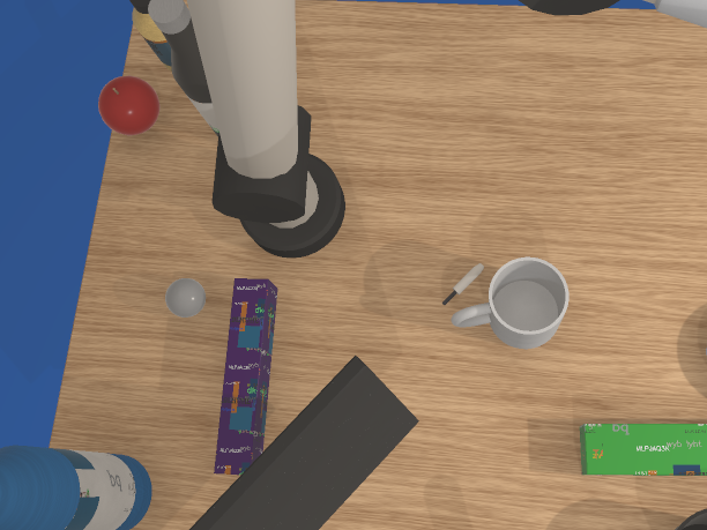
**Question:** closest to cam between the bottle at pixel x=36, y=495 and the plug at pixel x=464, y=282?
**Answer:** The bottle.

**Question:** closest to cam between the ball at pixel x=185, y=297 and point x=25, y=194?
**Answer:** The ball at pixel x=185, y=297.

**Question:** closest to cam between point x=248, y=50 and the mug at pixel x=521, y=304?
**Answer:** Point x=248, y=50.

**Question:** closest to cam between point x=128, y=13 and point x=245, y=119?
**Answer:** Point x=245, y=119.

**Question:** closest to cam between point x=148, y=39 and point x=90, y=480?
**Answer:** Point x=90, y=480.

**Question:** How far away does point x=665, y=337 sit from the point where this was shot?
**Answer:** Approx. 77.9 cm.

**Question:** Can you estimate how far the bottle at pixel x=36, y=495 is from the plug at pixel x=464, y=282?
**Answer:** Approx. 42.3 cm.

